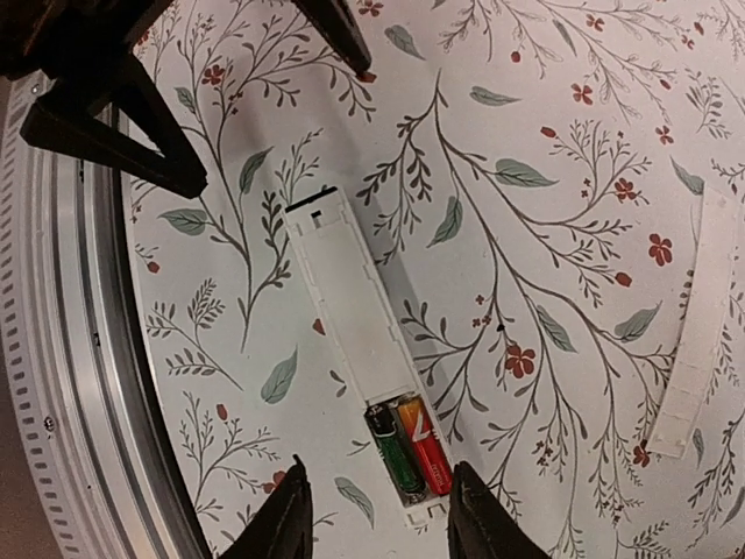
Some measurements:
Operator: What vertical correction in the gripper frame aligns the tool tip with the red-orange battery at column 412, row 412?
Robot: Down: 1.0 in.
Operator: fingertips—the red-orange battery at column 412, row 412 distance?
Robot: 2.4 in.
